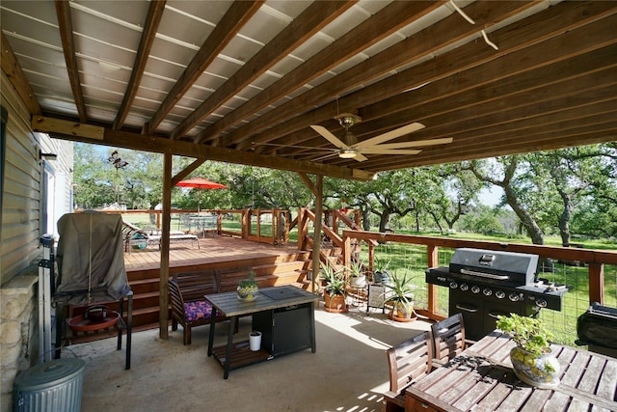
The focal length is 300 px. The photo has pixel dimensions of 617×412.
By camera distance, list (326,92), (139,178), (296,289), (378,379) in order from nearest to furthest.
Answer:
(326,92) → (378,379) → (296,289) → (139,178)

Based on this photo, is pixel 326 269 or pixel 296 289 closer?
pixel 296 289

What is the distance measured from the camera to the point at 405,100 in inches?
111

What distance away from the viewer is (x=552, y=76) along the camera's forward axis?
226 cm

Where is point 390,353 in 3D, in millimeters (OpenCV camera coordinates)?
(507, 907, 1847)

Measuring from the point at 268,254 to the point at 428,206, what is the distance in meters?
8.03

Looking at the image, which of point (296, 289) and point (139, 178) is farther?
point (139, 178)

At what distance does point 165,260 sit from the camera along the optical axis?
420 centimetres

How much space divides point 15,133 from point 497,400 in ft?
13.4

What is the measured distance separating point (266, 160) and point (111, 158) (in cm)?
404

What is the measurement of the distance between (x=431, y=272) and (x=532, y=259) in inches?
45.5

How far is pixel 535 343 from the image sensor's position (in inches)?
70.1

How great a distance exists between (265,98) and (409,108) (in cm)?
143

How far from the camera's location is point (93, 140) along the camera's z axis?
372cm

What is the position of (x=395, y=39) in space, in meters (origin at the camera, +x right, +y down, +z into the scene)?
(0.57, -1.09, 1.96)

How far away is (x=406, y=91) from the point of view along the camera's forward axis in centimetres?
269

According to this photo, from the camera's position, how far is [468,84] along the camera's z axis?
2354 millimetres

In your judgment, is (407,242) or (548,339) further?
(407,242)

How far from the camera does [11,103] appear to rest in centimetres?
245

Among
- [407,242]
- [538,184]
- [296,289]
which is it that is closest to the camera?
[296,289]

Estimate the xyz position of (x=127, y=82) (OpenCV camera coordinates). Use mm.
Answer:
(-1630, -1113, 2707)

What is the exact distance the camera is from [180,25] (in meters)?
1.89

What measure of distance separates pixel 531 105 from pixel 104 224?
15.1ft
